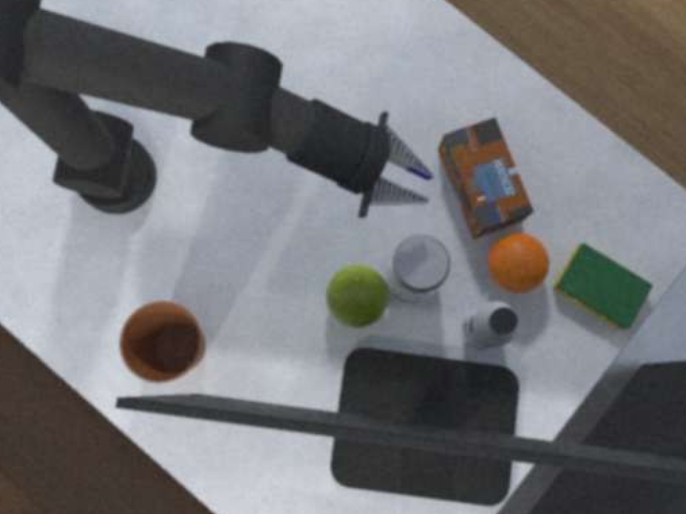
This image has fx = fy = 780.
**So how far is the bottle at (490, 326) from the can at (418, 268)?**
The distance from the bottle at (490, 326) to the can at (418, 268) is 10.2 cm.

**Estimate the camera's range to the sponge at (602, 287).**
Relative to the camera, the sponge at (602, 287) sits at a depth of 96.9 cm.

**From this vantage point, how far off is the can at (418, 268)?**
The photo places the can at (418, 268) at a depth of 87.5 cm.

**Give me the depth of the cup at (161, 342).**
The distance between the lens and the cup at (161, 342) is 97.8 cm.

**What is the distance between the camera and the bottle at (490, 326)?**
The distance from the camera to the bottle at (490, 326) is 85.2 cm.

